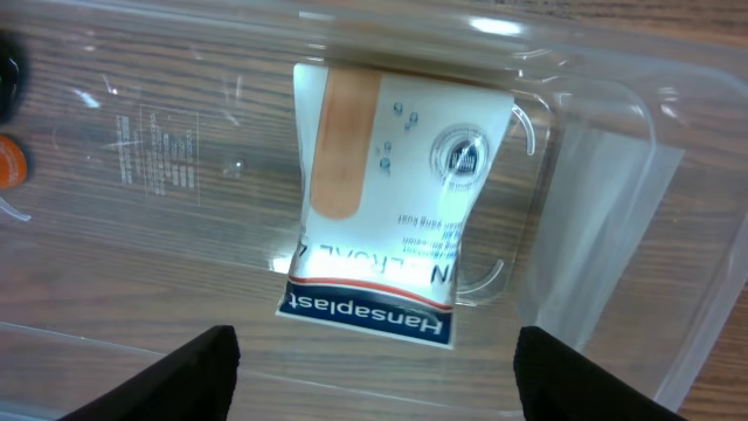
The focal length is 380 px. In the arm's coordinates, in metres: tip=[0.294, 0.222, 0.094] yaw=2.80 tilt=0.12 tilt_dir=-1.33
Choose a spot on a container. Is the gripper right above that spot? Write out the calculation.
Container: at (146, 256)
Spot straight below the gripper: (380, 253)
Offset right in the image ≈ -0.134 m
Offset up in the image ≈ -0.032 m
Image right, in the arm's axes = (cos(yaw), sin(yaw)) = (cos(2.80), sin(2.80)) = (-0.942, 0.335)
Image up, in the arm's axes = (-sin(yaw), cos(yaw)) = (-0.335, -0.942)
Move = offset right × image right + offset up × image up = -0.134 × (-0.942, 0.335) + (-0.032) × (-0.335, -0.942) = (0.137, -0.015) m
Target = tip + move = (0.294, 0.222) + (0.137, -0.015) = (0.431, 0.207) m
Distance to move = √(0.137² + (-0.015)²) = 0.138 m
Lined up (within 0.02 m)? 0.138 ≥ 0.02, so no
